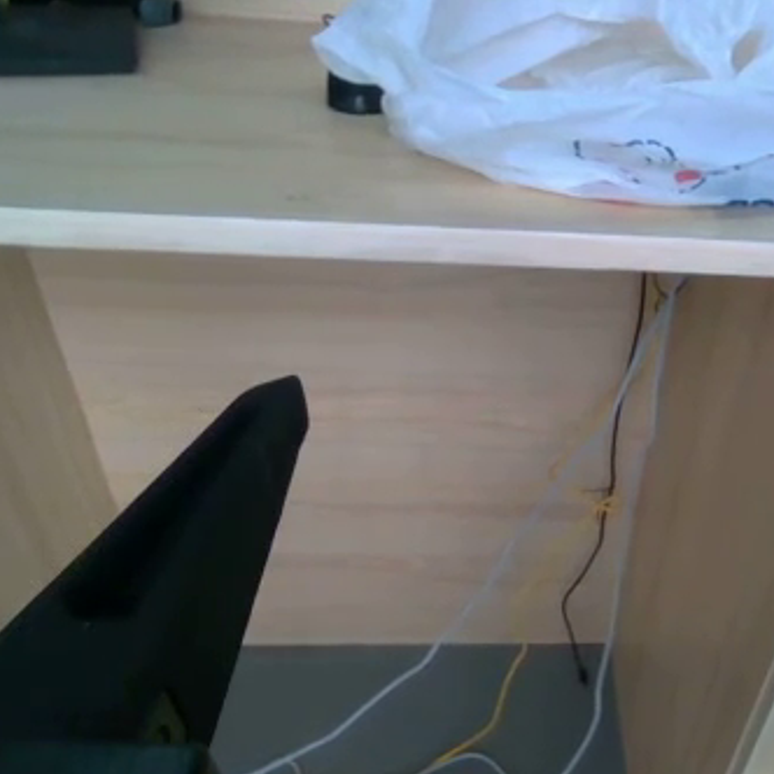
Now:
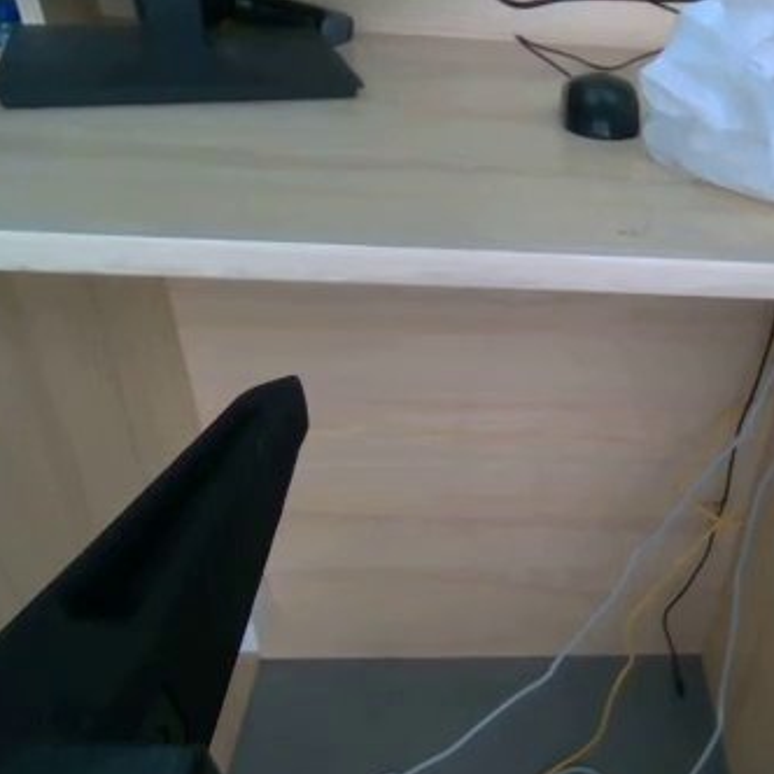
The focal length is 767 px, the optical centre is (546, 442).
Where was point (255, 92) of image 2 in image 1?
[24, 66]
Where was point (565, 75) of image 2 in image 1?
hidden
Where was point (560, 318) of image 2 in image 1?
[426, 301]
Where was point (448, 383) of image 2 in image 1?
[321, 366]
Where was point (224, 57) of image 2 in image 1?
[10, 32]
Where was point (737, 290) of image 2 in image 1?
[375, 250]
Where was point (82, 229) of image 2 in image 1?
out of view
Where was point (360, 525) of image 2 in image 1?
hidden
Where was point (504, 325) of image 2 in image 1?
[370, 308]
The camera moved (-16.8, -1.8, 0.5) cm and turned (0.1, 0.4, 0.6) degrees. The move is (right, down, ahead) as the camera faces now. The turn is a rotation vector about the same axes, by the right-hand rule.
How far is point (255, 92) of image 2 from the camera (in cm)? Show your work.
Same point in image 1: (24, 66)
Lens distortion: too large to triangulate
Depth by eye: about 51.6 cm
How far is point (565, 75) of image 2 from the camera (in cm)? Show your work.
Same point in image 1: hidden, so can't triangulate
Depth by eye: about 64.3 cm
